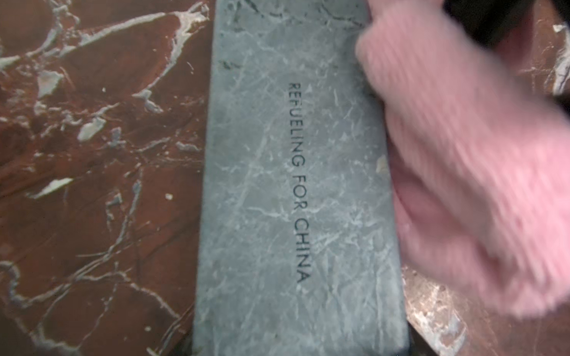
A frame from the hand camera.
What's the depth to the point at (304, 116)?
The distance from the camera to the point at (304, 116) is 9.5 centimeters.
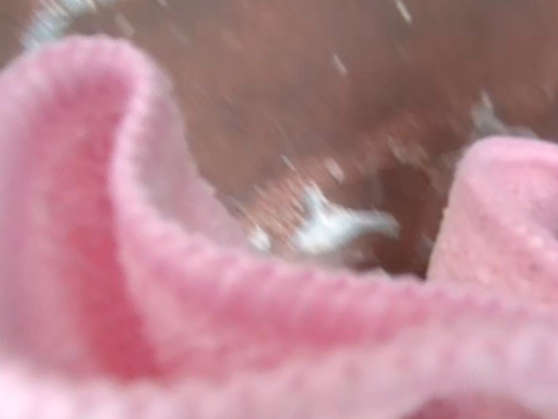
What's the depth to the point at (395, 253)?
The distance from the camera to the point at (395, 253) is 11.8 centimeters.
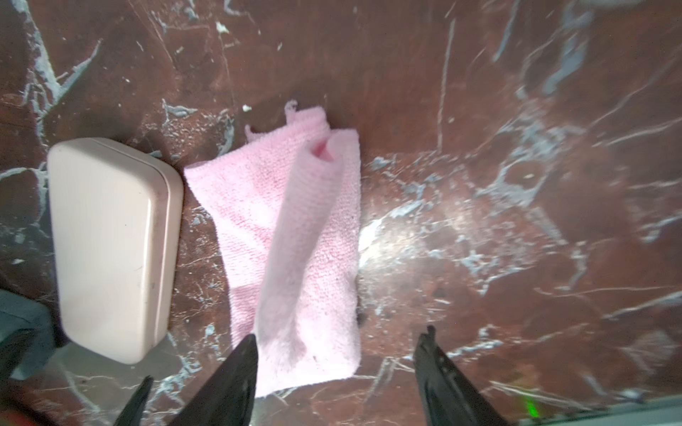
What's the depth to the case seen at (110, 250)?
The distance from the camera to the case seen at (110, 250) is 15.8 centimeters.
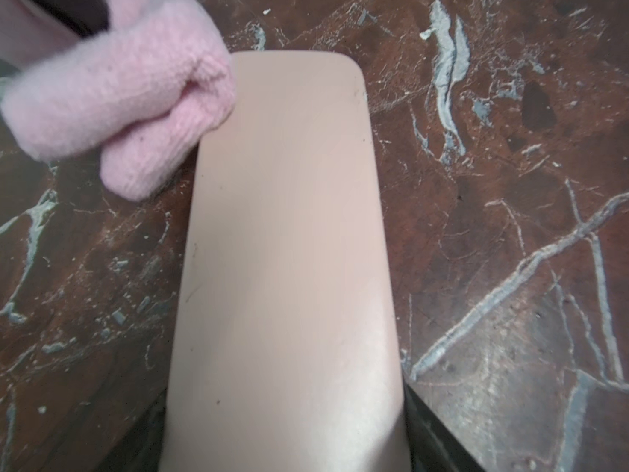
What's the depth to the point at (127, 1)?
The distance from the camera to the point at (127, 1) is 10.2 centimeters.
